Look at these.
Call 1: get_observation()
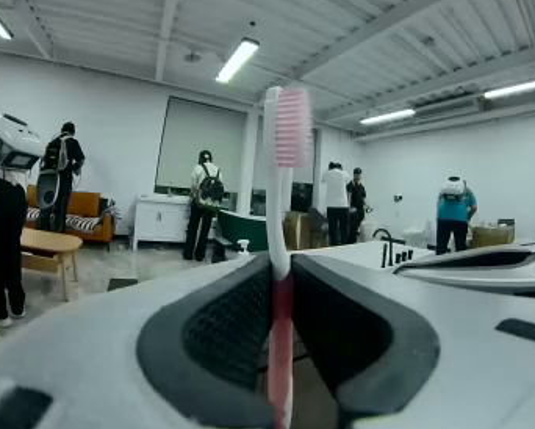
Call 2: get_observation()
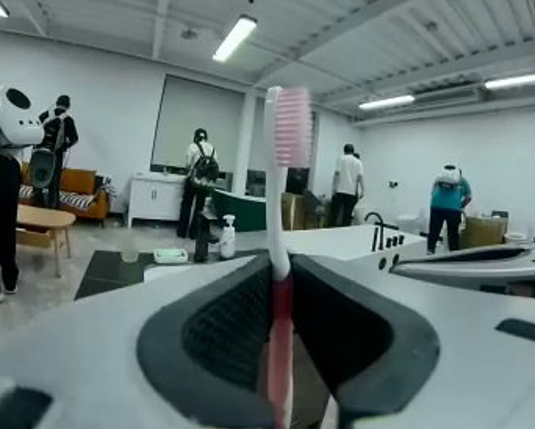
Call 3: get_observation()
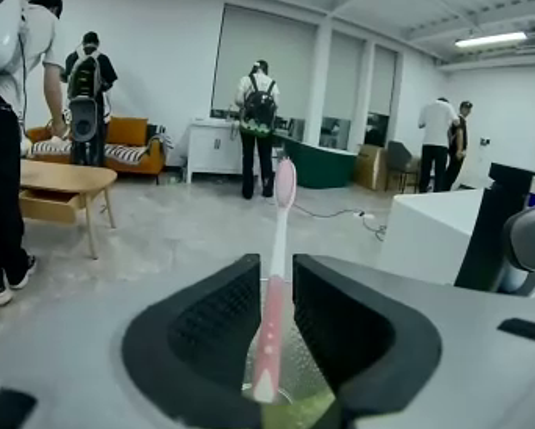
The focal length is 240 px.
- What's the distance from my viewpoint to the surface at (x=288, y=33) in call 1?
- About 218 cm.
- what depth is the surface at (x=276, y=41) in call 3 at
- It's about 300 cm away.
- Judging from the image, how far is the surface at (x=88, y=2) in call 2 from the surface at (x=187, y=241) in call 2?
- About 350 cm apart.
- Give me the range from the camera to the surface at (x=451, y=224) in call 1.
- Maybe 310 cm.
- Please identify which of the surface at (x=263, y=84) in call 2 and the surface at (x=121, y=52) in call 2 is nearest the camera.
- The surface at (x=121, y=52) in call 2 is closest.
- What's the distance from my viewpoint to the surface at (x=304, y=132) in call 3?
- The depth is 379 cm.
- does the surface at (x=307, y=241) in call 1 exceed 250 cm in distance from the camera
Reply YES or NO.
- YES
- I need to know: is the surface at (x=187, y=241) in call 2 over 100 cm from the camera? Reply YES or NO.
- YES
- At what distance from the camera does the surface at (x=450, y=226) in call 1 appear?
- About 313 cm from the camera.
